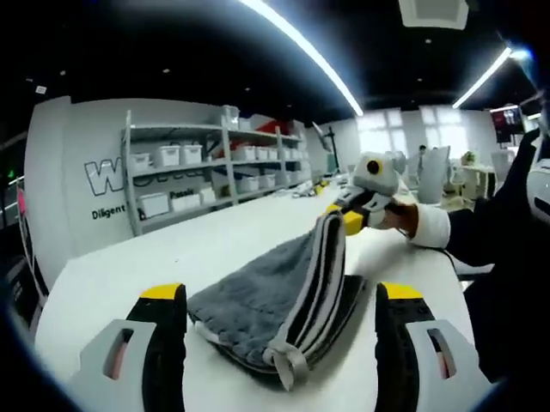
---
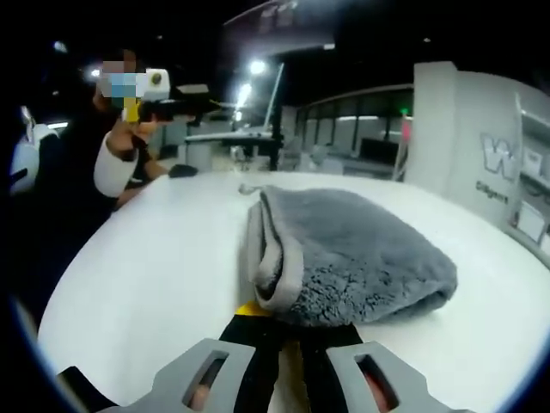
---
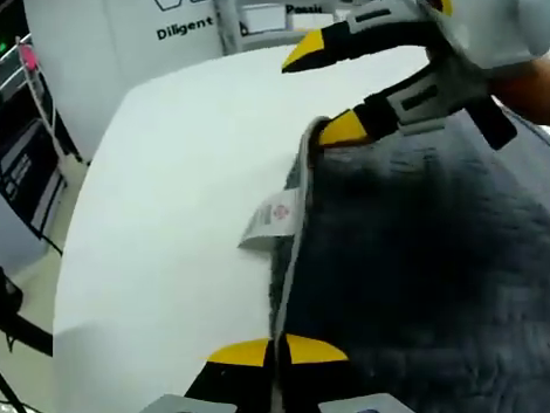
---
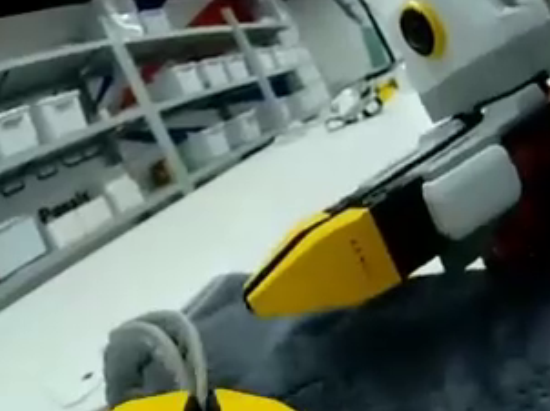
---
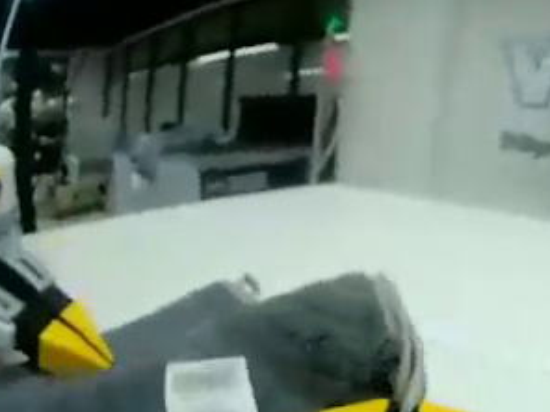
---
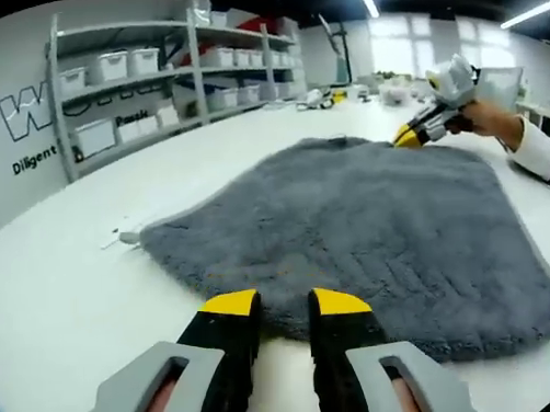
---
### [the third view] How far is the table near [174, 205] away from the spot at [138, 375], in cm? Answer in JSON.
{"answer_cm": 15}

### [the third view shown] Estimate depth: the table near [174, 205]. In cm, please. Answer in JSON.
{"answer_cm": 22}

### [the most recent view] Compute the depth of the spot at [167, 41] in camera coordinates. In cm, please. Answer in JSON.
{"answer_cm": 205}

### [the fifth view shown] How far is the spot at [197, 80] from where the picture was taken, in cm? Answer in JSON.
{"answer_cm": 469}

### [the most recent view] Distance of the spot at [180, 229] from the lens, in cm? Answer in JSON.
{"answer_cm": 20}

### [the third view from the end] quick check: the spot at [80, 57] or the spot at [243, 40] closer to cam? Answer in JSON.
{"answer": "spot at [80, 57]"}

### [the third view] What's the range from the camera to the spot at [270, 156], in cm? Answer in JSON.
{"answer_cm": 25}

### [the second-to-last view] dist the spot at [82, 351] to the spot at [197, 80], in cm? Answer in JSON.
{"answer_cm": 484}

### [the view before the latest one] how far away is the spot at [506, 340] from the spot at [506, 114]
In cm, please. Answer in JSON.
{"answer_cm": 230}

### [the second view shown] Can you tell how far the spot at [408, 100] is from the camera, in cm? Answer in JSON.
{"answer_cm": 241}

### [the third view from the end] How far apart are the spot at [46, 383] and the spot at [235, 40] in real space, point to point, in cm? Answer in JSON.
{"answer_cm": 406}

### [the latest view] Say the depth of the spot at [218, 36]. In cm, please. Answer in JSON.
{"answer_cm": 245}

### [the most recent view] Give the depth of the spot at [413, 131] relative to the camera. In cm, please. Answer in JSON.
{"answer_cm": 34}

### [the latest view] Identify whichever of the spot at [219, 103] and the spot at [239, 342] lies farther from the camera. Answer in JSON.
{"answer": "spot at [219, 103]"}

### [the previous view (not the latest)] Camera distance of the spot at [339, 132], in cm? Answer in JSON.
{"answer_cm": 283}

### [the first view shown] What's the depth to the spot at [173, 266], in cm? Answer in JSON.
{"answer_cm": 40}

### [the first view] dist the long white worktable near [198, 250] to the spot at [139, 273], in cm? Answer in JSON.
{"answer_cm": 20}

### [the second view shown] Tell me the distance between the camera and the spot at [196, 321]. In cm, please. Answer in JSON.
{"answer_cm": 11}

